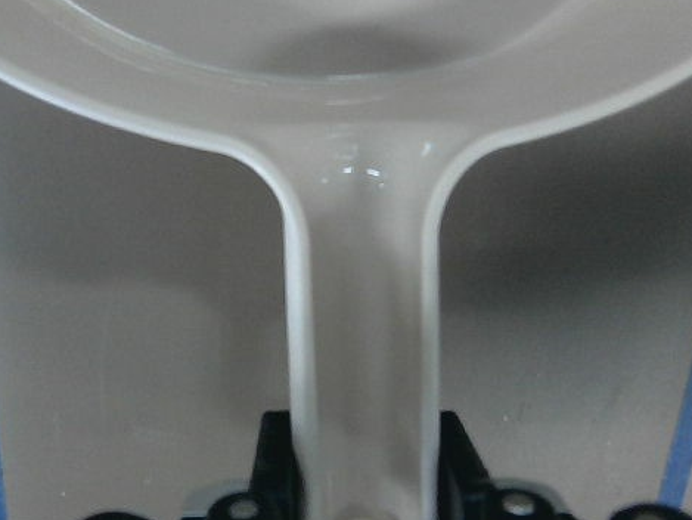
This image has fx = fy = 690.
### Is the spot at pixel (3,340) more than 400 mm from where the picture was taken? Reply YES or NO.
NO

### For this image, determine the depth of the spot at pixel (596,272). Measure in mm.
I'd say 224 mm.

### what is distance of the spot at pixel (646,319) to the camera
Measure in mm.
Somewhere near 230 mm.

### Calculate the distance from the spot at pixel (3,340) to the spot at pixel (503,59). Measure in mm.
That's roughly 168 mm.

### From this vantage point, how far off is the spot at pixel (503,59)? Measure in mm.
It's 188 mm away.

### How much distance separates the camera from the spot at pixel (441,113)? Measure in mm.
About 159 mm.

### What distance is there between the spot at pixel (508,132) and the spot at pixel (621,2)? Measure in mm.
Approximately 63 mm.

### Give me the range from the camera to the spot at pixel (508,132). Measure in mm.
141 mm, roughly.

